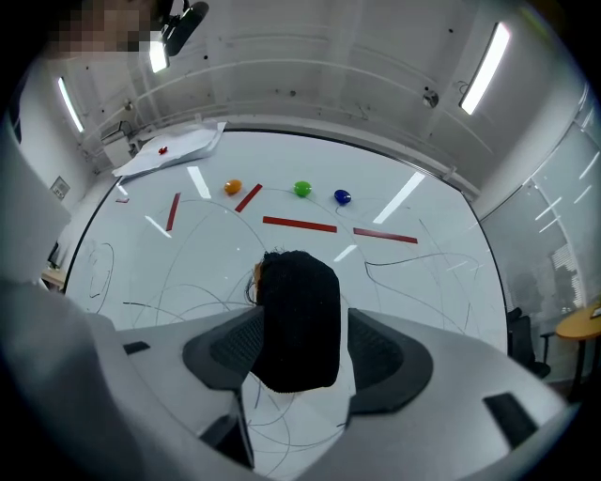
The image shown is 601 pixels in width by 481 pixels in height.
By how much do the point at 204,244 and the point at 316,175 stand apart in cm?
22.4

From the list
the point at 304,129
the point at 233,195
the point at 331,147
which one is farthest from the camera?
the point at 304,129

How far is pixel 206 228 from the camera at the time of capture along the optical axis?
6.91 inches

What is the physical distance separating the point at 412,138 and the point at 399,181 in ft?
7.14

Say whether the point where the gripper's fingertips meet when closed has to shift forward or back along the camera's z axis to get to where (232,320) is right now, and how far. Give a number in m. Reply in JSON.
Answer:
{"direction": "back", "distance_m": 0.030}

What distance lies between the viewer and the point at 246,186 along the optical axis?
222 mm

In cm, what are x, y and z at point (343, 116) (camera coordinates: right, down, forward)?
(50.9, -150.8, 138.2)

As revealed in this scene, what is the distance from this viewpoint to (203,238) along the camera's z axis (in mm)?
168

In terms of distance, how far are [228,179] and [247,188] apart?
0.150ft

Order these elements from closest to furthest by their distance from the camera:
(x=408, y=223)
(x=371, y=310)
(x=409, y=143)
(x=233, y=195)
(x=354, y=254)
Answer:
1. (x=371, y=310)
2. (x=354, y=254)
3. (x=233, y=195)
4. (x=408, y=223)
5. (x=409, y=143)

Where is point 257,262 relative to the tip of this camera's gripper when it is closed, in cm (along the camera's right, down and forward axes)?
(-4.6, -2.4, 5.7)

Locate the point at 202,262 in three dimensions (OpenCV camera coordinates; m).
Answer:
(-0.123, 0.030, 0.153)

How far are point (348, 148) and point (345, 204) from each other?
0.23 meters

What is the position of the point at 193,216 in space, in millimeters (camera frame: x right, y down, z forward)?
(-162, -33, 182)

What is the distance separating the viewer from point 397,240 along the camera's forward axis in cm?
20.6

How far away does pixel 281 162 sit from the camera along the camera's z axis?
264 mm

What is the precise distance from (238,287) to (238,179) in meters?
0.18

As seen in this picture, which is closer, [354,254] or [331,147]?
[354,254]

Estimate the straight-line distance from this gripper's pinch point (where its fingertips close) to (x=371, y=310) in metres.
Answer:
0.11

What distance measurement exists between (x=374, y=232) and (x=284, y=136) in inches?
13.04

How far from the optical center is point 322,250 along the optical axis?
0.18 m

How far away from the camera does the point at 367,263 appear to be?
0.592ft

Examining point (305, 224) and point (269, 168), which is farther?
point (269, 168)

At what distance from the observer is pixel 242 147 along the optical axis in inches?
11.13

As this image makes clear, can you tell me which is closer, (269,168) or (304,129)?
(269,168)

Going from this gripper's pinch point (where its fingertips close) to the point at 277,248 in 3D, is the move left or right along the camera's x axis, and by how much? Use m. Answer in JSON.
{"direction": "left", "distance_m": 0.023}

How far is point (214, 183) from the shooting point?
0.715 feet
